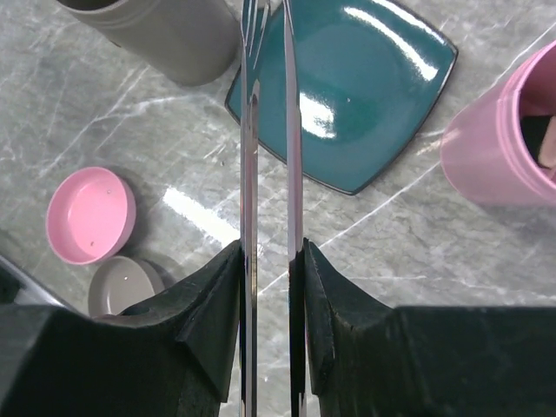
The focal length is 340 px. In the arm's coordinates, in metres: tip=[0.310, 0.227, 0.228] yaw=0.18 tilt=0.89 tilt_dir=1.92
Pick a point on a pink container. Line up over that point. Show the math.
Pink container: pixel (495, 156)
Going straight down, the gripper lands at: (324, 222)
Gap right in the picture ≈ 0.124 m
Gap up in the picture ≈ 0.049 m
Picture right, in the arm's axes = (cos(yaw), sin(yaw)) = (cos(0.18), sin(0.18)) = (0.984, 0.179)
Picture up, in the arm's axes = (-sin(yaw), cos(yaw)) = (-0.179, 0.984)
Move = gap right · picture right + gap up · picture up = 0.124 · (0.984, 0.179) + 0.049 · (-0.179, 0.984) = (0.113, 0.070) m
Target = tip + move = (0.310, 0.227) + (0.113, 0.070) = (0.423, 0.297) m
Distance to move = √(0.113² + 0.070²) = 0.133 m
Lined up to begin with (within 0.02 m)? 0.133 ≥ 0.02, so no
